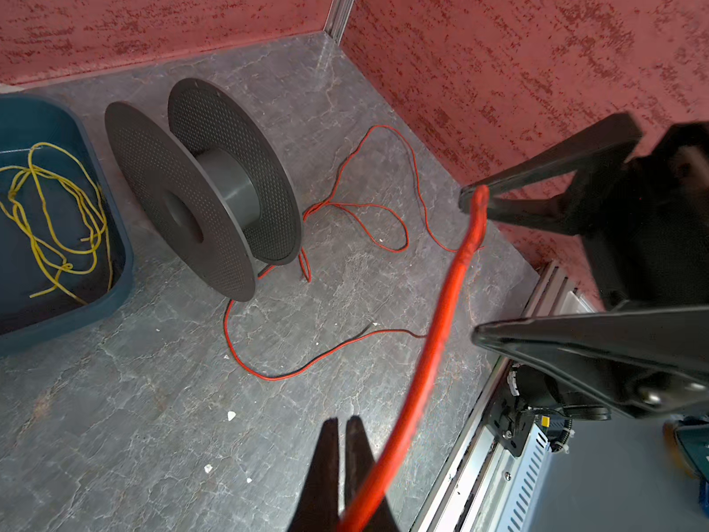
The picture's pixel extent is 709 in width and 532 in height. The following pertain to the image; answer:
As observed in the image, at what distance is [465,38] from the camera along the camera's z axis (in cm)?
58.6

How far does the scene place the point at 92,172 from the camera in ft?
1.04

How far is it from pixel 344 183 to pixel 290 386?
1.080ft

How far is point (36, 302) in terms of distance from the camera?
28.8 centimetres

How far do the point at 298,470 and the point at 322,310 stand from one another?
0.584ft

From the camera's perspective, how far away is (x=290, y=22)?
0.63 meters

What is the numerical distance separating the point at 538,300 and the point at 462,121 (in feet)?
1.26

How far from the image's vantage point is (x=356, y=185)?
541 millimetres

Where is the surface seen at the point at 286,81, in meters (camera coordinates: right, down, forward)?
(-0.134, -0.334, 0.573)

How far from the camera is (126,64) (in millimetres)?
457

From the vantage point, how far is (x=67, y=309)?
0.30 meters

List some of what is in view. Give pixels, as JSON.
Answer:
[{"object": "red cable", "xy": [438, 331]}]

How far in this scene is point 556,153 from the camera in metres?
0.15

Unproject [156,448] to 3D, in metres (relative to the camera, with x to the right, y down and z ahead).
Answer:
(-0.198, 0.169, 0.289)

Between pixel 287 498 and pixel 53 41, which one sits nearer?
pixel 287 498

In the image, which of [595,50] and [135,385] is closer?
[135,385]

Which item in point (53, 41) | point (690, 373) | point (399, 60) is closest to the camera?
point (690, 373)

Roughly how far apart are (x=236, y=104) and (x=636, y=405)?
30.5 centimetres
